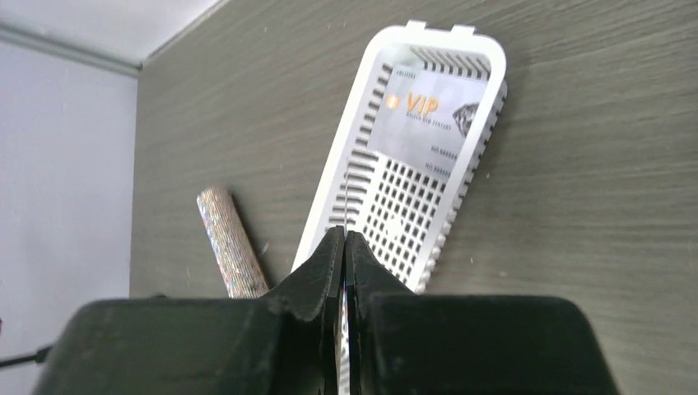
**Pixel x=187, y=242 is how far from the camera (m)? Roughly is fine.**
About 0.51m

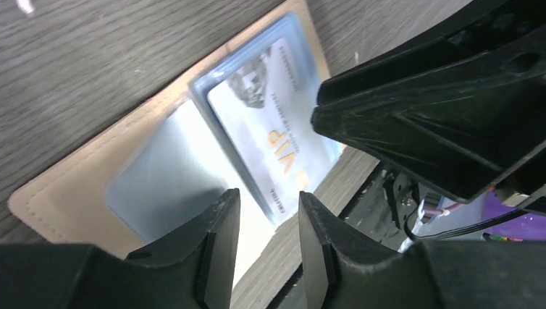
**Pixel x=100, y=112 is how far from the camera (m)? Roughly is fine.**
About 0.11m

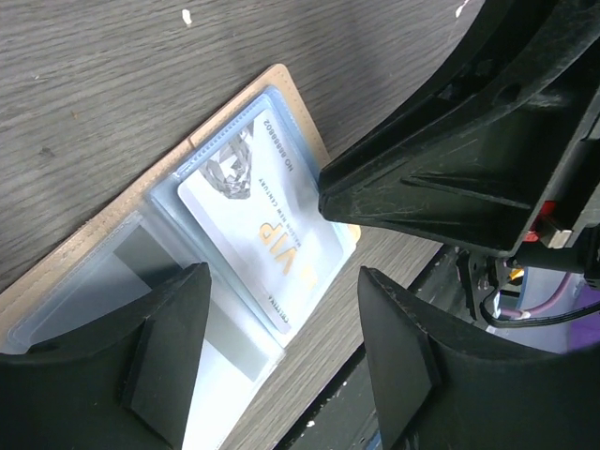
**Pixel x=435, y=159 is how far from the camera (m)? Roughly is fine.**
About 0.16m

